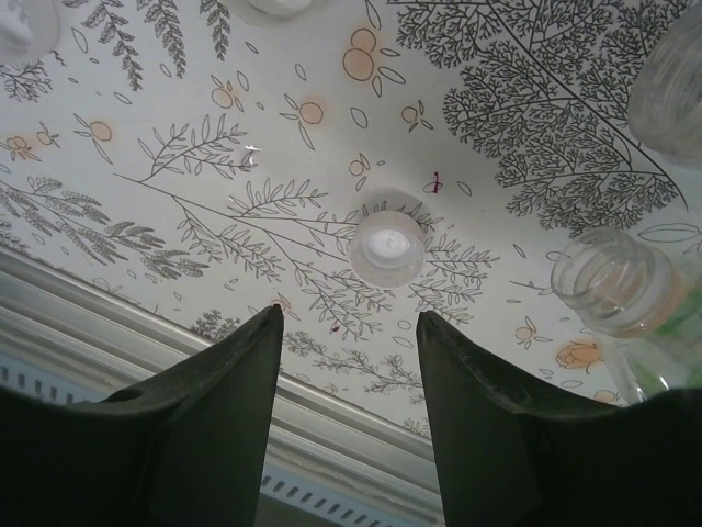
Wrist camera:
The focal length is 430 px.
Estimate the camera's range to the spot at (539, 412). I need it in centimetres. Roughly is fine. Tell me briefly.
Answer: The z-distance from the camera to the spot at (539, 412) is 6 cm.
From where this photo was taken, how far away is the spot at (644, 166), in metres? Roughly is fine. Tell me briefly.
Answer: The z-distance from the camera to the spot at (644, 166) is 0.15 m.
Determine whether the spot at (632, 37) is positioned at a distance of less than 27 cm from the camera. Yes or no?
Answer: yes
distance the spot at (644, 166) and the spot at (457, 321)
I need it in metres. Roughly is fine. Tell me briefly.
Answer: Going straight from the spot at (644, 166) to the spot at (457, 321) covers 0.10 m.
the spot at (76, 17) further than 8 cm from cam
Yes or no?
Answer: yes
